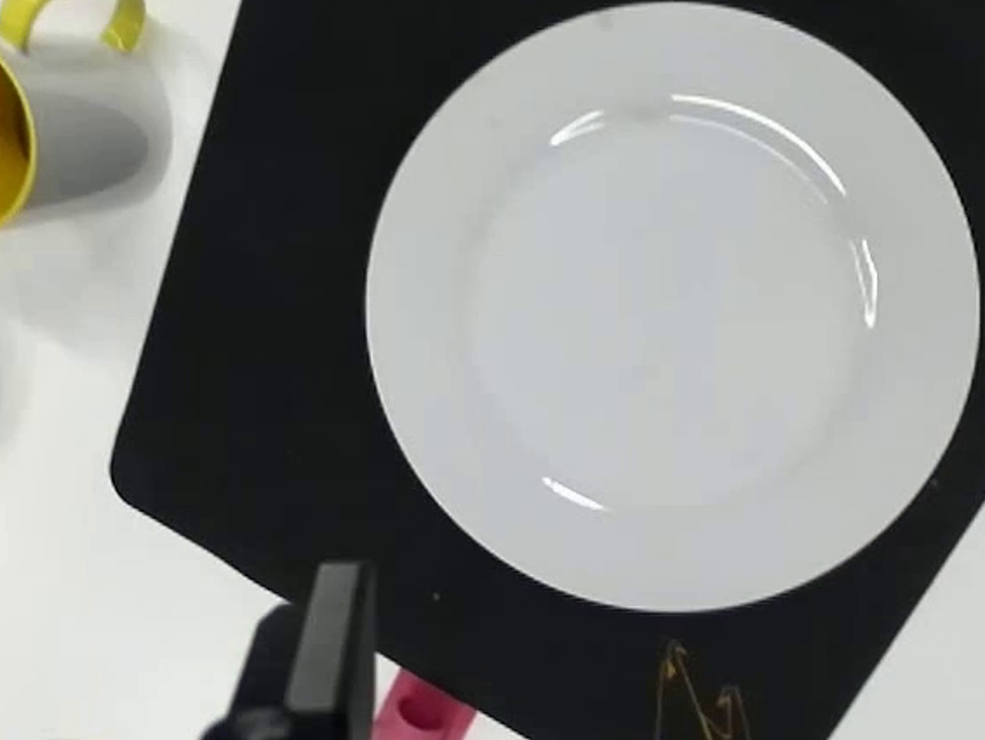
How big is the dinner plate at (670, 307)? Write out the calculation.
Actual size: about 24.1 cm
Edge pixels: (366, 308), (978, 308)
Size in the image = 978 - 366 = 612 px
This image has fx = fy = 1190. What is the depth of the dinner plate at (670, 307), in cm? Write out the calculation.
Distance = focal length * actual size / size in the image = 1190 * 24.1 / 612 = 46.9 cm
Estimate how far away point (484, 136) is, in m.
0.478
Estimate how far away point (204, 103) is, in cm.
54.1
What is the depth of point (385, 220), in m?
0.497
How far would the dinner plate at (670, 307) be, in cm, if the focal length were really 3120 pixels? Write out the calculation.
Distance = focal length * actual size / size in the image = 3120 * 24.1 / 612 = 122.9 cm
